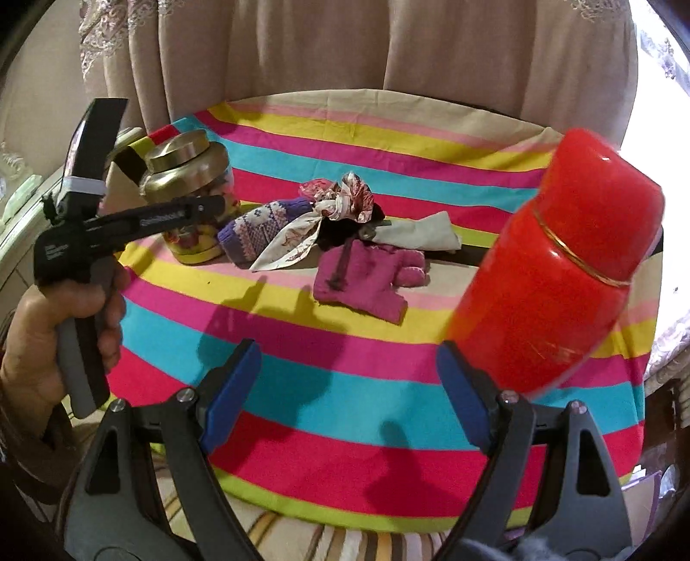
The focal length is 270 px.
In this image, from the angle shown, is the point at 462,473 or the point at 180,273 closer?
the point at 462,473

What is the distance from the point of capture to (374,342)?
25.8cm

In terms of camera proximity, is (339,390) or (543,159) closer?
(339,390)

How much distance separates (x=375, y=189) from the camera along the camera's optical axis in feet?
1.53

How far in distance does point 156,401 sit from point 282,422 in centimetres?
14.8

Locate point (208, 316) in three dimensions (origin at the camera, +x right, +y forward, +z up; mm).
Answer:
(-167, 283, -55)

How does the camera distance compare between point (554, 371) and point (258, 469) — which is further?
point (258, 469)

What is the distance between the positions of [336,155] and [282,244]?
0.849 ft

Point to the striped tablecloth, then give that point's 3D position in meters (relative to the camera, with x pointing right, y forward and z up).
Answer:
[345,345], at (-0.003, 0.257, -0.075)

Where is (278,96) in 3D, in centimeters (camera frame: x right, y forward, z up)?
(-14.7, 46.3, 36.5)

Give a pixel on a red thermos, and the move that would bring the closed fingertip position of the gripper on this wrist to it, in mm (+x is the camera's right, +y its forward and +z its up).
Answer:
[561, 276], offset (117, -16, 33)

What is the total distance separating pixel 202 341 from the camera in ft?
0.85

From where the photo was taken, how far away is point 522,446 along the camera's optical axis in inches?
1.89

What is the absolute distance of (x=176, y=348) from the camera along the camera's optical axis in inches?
9.84

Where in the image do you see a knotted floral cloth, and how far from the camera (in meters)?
(337,203), 0.307 meters

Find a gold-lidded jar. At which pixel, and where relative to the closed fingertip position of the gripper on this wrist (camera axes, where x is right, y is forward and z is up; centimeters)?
(190, 190), offset (-19.3, 14.2, 13.2)

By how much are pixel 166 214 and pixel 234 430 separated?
0.19 meters

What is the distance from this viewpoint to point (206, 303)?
0.30 metres

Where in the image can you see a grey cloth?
(423, 233)

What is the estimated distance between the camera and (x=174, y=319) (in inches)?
10.96

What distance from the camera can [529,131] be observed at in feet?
1.27

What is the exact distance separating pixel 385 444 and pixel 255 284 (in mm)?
232

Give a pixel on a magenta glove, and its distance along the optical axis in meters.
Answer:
[367, 276], 0.300 meters
